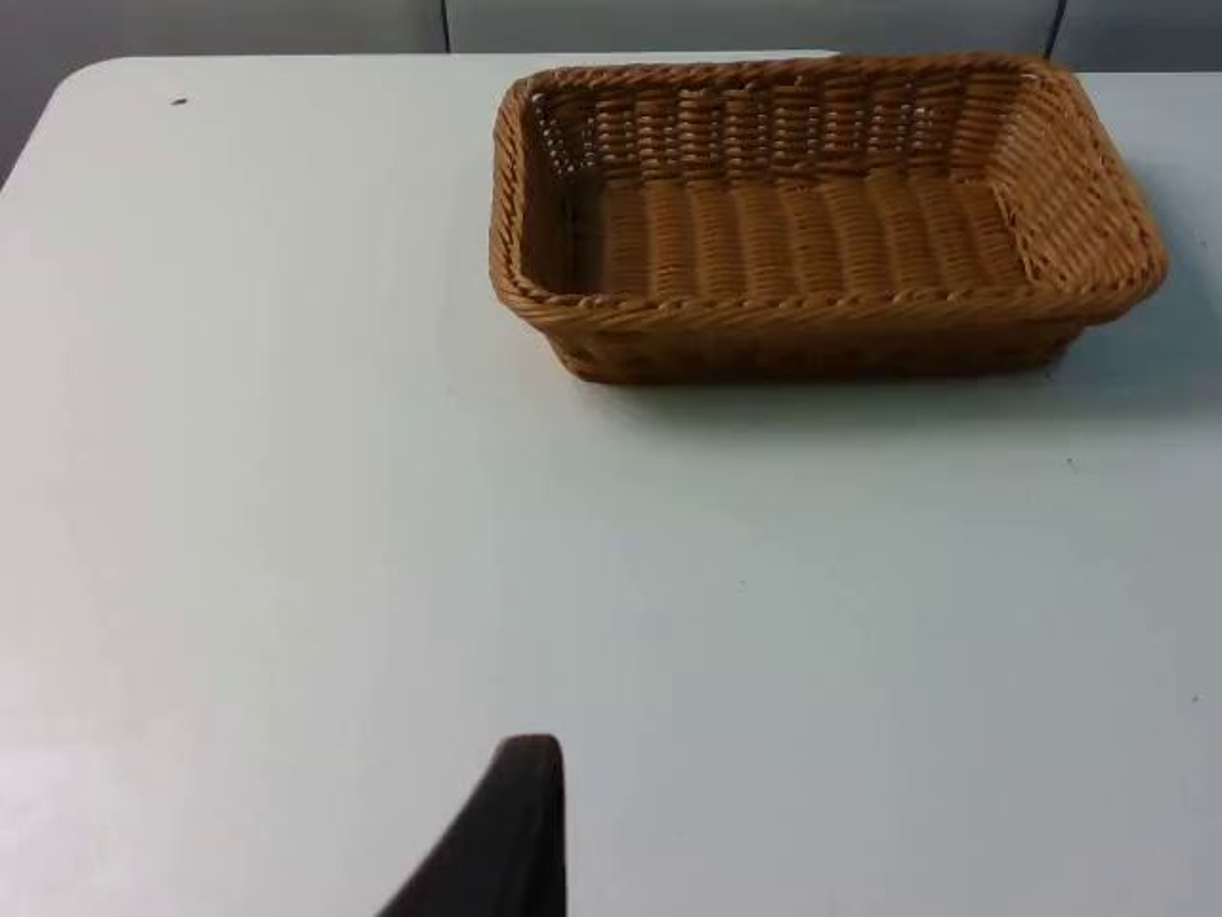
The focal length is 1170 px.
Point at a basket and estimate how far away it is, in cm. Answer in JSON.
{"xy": [821, 213], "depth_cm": 63.7}
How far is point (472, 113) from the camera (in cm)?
71.6
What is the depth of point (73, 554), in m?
0.495
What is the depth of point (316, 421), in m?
0.546
